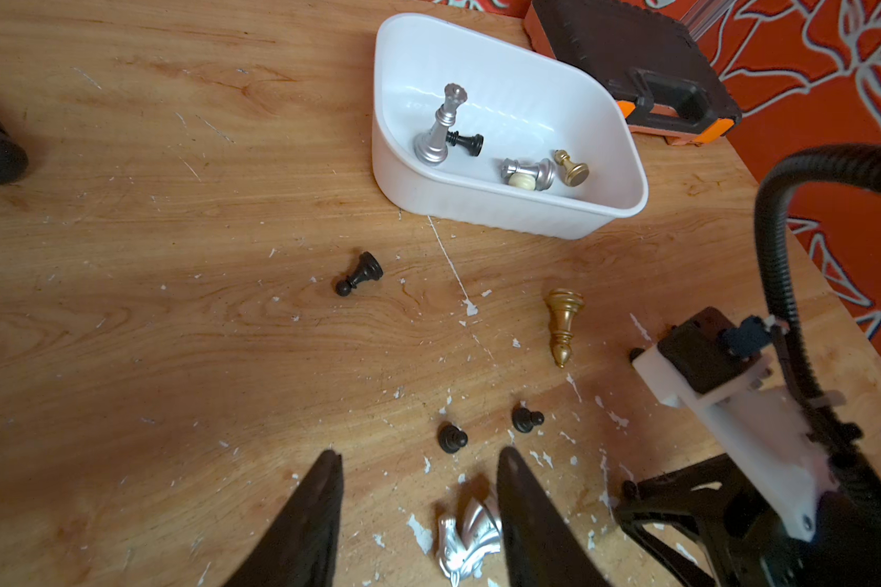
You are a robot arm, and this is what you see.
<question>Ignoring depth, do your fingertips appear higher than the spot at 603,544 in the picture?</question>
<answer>yes</answer>
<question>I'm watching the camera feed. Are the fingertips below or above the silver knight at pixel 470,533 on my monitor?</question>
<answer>above</answer>
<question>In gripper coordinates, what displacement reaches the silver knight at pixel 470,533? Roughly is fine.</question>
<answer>3 cm right, 13 cm down, 5 cm forward</answer>
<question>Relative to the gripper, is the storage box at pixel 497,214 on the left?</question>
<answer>no</answer>
